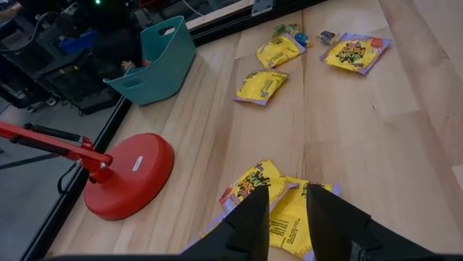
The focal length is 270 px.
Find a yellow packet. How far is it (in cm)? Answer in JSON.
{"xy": [283, 49], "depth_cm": 47.5}
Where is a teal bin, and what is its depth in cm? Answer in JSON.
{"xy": [150, 83], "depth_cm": 50.6}
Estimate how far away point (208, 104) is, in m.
0.469
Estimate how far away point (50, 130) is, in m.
0.354
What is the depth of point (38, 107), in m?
3.465
